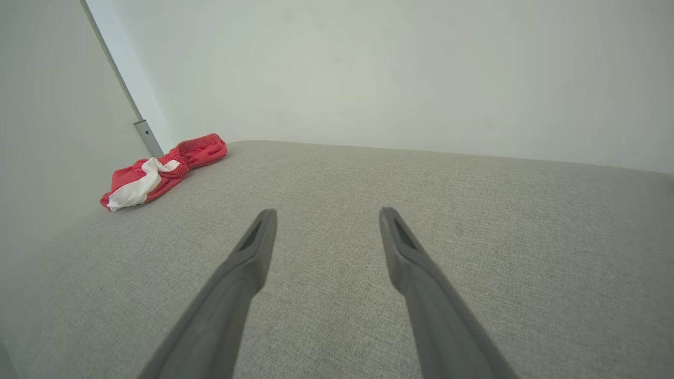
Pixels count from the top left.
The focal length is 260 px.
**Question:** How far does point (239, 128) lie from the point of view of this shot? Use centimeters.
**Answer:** Approximately 81.0 centimeters.

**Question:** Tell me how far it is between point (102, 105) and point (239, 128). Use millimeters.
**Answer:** Approximately 505 millimeters.

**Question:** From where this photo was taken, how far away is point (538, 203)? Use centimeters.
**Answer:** Approximately 24.3 centimeters.

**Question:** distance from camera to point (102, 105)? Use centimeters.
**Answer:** Approximately 84.3 centimeters.

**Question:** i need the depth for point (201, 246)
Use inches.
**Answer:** Approximately 10.7 inches.

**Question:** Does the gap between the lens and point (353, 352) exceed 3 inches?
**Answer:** Yes.

